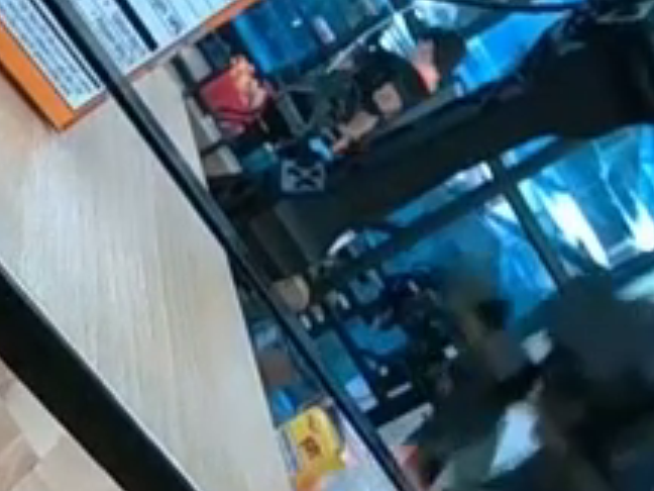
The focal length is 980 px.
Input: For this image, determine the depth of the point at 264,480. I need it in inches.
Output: In this image, the depth of the point at 264,480 is roughly 10 inches.
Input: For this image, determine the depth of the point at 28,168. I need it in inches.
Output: In this image, the depth of the point at 28,168 is roughly 8 inches.
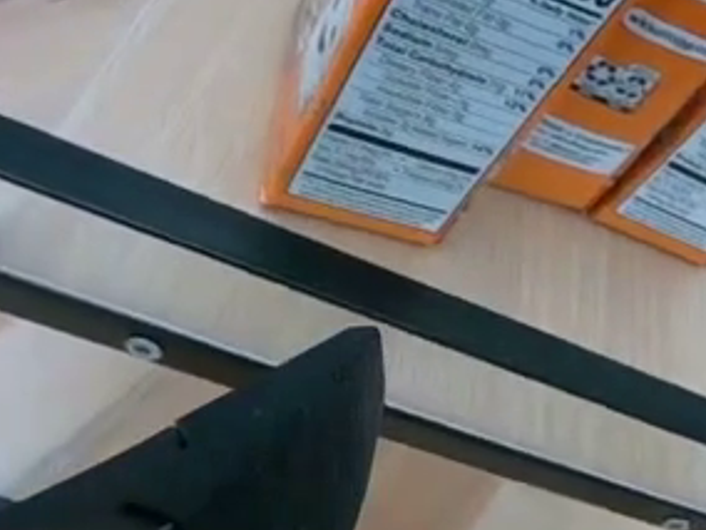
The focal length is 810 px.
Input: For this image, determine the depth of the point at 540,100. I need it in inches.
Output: In this image, the depth of the point at 540,100 is roughly 6 inches.
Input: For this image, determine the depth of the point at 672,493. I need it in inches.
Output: In this image, the depth of the point at 672,493 is roughly 8 inches.
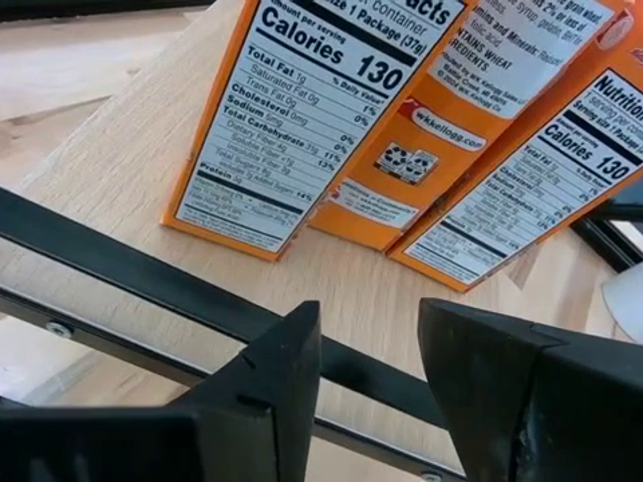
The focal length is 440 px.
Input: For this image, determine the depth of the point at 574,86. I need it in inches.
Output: In this image, the depth of the point at 574,86 is roughly 5 inches.
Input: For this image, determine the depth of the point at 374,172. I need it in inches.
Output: In this image, the depth of the point at 374,172 is roughly 6 inches.
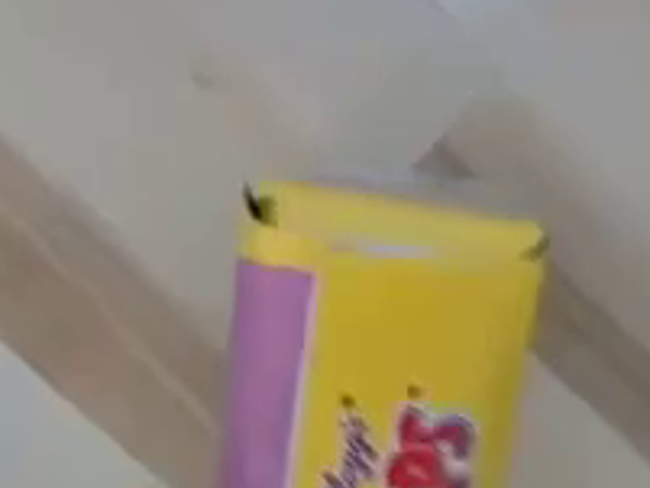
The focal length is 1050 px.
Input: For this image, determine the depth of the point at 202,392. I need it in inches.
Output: In this image, the depth of the point at 202,392 is roughly 11 inches.
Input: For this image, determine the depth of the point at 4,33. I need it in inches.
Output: In this image, the depth of the point at 4,33 is roughly 10 inches.
